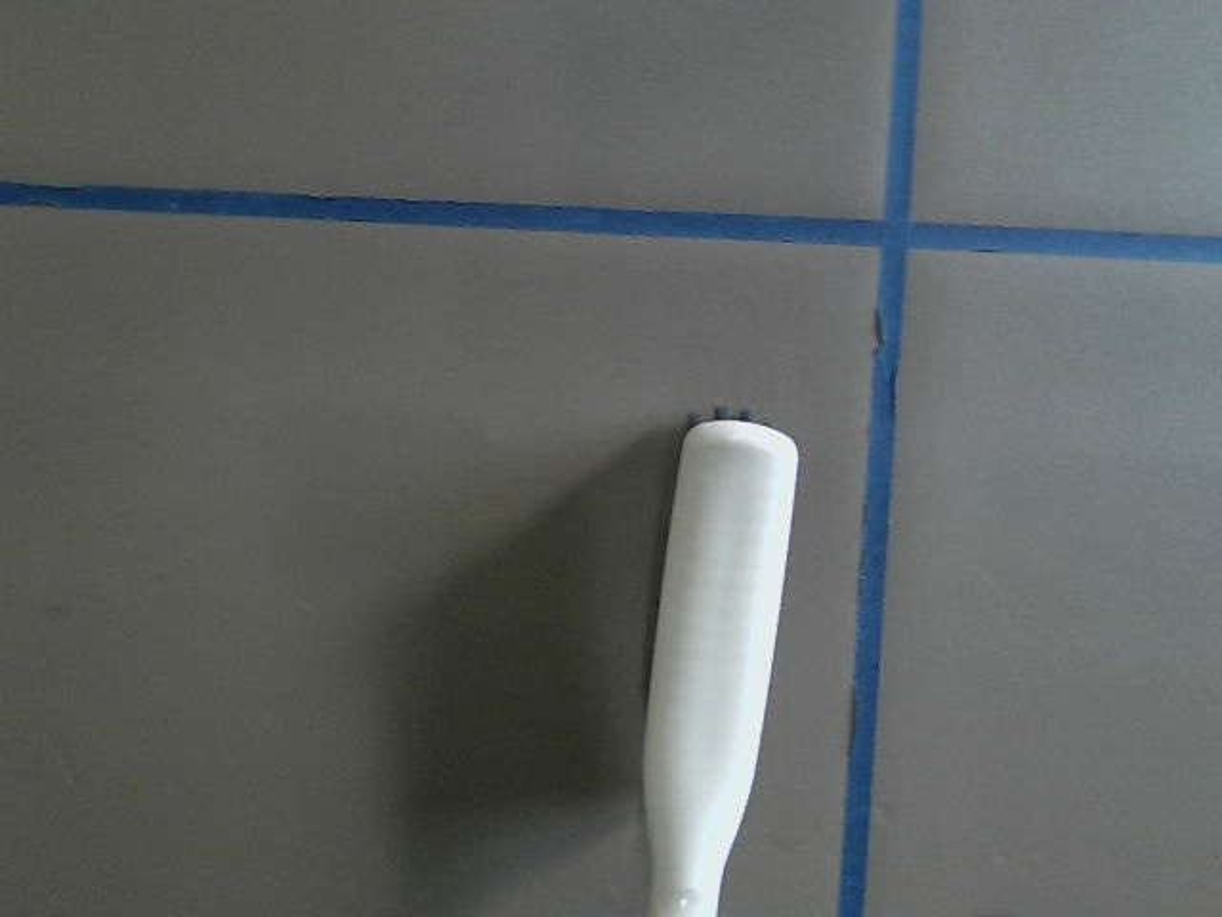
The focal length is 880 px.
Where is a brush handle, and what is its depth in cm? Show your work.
Location: (728, 545)
Opposite edges: (654, 662), (768, 678)
Size in pixels = sqrt((768 - 654)^2 + (678 - 662)^2) = 115 px
Actual size ≈ 3.9 cm
Distance from the camera = focal length * actual size / size in pixels = 880 * 3.9 / 115 = 29.8 cm
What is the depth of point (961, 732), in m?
0.35
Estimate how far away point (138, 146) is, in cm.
35.7
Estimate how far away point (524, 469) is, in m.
0.35
